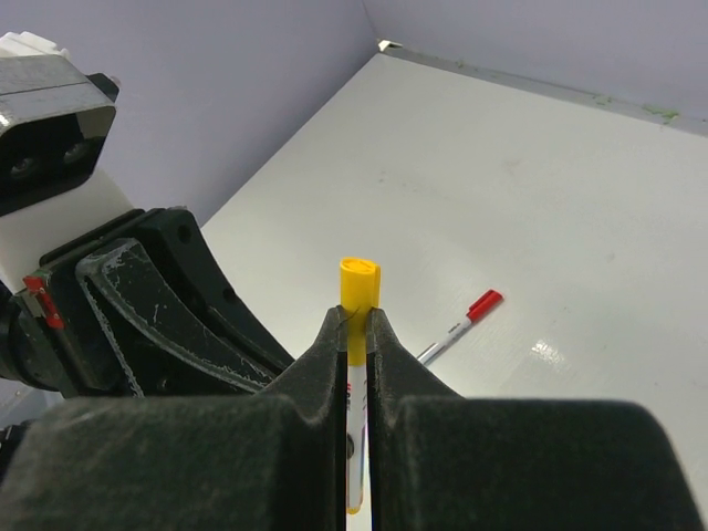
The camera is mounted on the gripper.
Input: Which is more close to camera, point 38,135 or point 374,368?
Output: Point 374,368.
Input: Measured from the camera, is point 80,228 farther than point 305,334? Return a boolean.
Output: False
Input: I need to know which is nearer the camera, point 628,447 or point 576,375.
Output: Point 628,447.
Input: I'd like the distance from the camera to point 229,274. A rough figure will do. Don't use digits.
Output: Six hundred forty-one millimetres.
